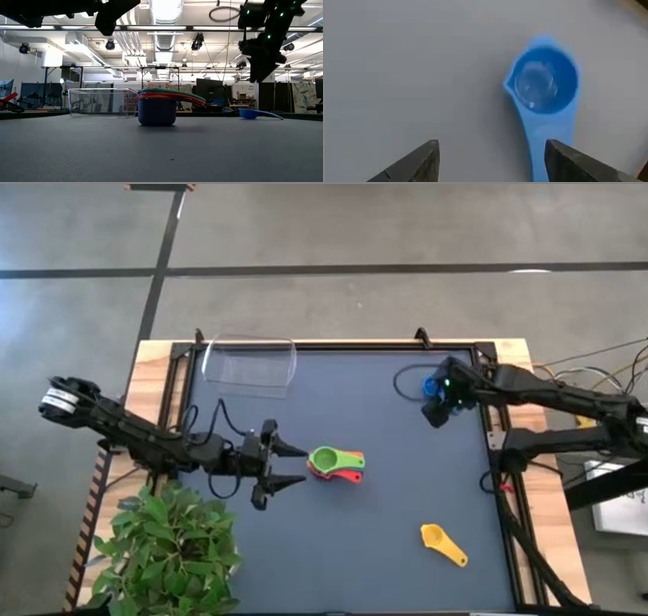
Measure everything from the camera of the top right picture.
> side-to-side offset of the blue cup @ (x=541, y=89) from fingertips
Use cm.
5.2 centimeters right.
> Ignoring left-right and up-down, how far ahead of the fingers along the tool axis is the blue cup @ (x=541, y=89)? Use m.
0.141 meters.
